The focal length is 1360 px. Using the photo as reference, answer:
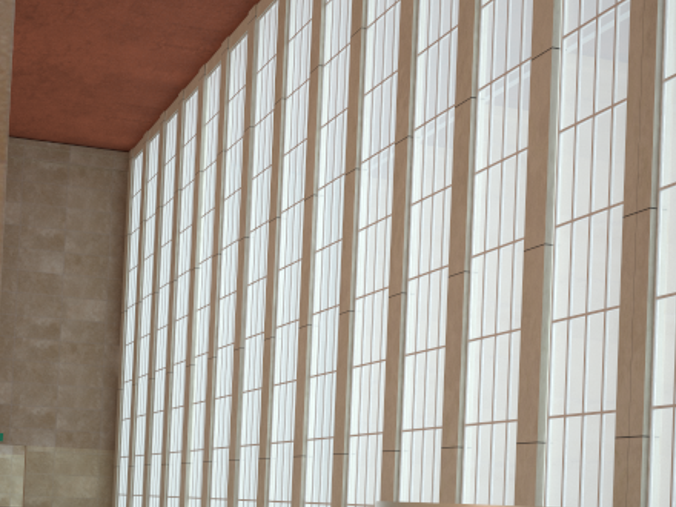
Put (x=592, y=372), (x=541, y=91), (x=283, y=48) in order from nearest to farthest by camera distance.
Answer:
(x=592, y=372)
(x=541, y=91)
(x=283, y=48)

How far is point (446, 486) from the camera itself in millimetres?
26954

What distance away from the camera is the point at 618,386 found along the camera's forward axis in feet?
69.9

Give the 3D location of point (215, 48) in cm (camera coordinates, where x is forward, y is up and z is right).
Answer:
(4888, 701, -424)

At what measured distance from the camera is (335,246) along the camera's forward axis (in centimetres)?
3534

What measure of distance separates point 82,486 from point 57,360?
5.75 metres

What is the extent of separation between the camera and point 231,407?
42.9m

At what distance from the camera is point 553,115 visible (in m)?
24.7

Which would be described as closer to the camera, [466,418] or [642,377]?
[642,377]

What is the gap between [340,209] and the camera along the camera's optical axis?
116ft

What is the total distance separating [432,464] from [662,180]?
30.6ft

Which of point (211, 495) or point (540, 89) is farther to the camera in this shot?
point (211, 495)

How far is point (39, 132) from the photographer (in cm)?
6094

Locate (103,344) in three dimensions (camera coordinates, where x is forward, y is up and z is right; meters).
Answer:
(61.80, -4.14, -10.63)

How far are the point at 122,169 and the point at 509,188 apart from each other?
39347mm

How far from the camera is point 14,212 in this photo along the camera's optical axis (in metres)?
61.4

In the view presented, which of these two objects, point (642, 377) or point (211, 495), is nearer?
point (642, 377)

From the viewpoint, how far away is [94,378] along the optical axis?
2417 inches

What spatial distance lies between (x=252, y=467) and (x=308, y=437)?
5.25m

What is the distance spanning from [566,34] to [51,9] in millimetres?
25315

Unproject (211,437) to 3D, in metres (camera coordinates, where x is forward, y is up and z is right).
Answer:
(45.17, -6.11, -4.25)

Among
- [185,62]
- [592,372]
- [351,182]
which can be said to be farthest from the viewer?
[185,62]

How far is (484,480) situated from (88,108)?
3522cm
